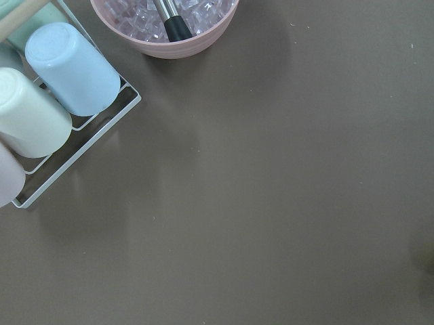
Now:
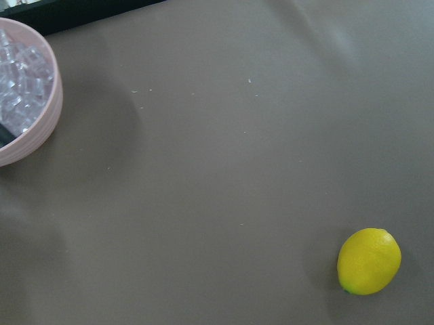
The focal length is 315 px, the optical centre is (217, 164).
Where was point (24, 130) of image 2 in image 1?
[198, 31]
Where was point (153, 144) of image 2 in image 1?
[297, 80]
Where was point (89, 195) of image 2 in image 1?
[227, 109]
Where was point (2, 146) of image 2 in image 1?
[179, 40]
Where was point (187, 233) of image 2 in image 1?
[305, 172]
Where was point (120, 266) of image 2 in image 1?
[239, 179]
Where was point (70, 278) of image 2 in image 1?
[195, 174]
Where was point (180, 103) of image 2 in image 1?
[333, 49]
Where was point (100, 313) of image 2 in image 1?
[212, 211]
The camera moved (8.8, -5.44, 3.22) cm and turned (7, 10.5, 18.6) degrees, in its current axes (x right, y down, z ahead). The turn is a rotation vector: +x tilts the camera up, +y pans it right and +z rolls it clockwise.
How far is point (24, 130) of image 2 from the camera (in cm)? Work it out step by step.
In image 1: (198, 31)
Lens distortion: small
With the camera's turn undone = (198, 31) rotated by (-7, -10.5, -18.6) degrees = (106, 92)
Parallax in x = 106 - 24 = 82 px
Pixels from centre = 106 - 217 = -111 px
Depth = (focal length · move right - pixels from centre · move ahead) / parallax = (315 · 8.8 - (-111) · 3.22) / 82 = (2772 - (-357.42)) / 82 = 3129.42 / 82 = 38.2 cm
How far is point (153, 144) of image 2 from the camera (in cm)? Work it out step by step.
In image 1: (297, 80)
Lens distortion: small
With the camera's turn undone = (297, 80) rotated by (-7, -10.5, -18.6) degrees = (214, 110)
Parallax in x = 214 - 153 = 61 px
Pixels from centre = 214 - 217 = -3 px
Depth = (focal length · move right - pixels from centre · move ahead) / parallax = (315 · 8.8 - (-3) · 3.22) / 61 = (2772 - (-9.66)) / 61 = 2781.66 / 61 = 45.6 cm
